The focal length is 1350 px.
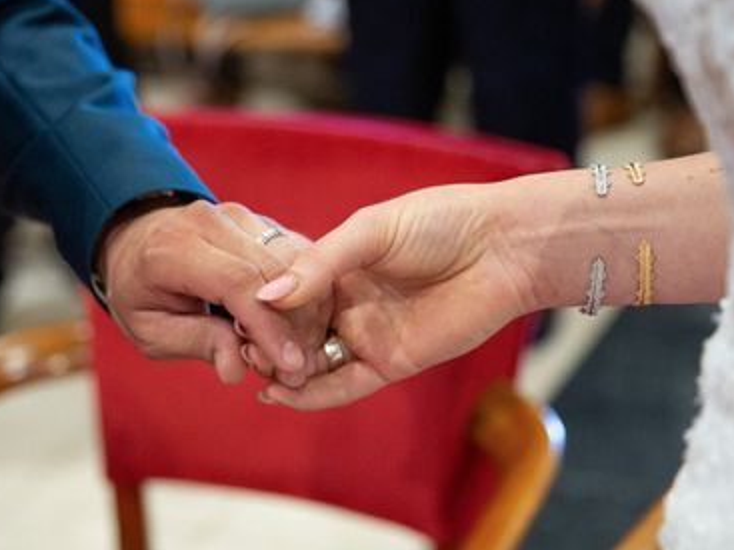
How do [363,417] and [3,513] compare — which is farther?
[3,513]

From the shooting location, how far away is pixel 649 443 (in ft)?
8.74

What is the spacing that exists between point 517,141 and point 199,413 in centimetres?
164

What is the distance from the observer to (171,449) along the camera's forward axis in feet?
4.56

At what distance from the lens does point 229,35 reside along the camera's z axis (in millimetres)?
4184

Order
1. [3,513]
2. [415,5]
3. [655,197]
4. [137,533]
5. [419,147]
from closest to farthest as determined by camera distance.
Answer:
[655,197]
[419,147]
[137,533]
[3,513]
[415,5]

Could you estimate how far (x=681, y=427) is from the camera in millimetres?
2708

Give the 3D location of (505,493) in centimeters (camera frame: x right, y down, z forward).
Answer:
(12, 18, 114)

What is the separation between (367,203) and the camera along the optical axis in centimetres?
124

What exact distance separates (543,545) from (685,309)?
3.70ft

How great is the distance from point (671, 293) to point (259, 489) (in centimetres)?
62

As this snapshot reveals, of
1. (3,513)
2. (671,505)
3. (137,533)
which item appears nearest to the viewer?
(671,505)

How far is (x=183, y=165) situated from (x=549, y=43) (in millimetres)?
1922

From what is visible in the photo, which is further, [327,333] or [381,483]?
[381,483]

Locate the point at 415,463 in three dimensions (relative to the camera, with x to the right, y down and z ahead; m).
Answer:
(0.05, 0.18, 1.29)

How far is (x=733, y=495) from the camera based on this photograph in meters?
0.62

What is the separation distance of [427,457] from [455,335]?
1.11ft

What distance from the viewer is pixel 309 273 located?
3.03 feet

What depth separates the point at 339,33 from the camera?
4.04 m

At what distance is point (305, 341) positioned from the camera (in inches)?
38.2

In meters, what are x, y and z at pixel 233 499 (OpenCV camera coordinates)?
(-0.25, 0.41, 2.46)

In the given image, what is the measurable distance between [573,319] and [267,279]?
2.38 metres

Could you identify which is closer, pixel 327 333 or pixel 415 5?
pixel 327 333
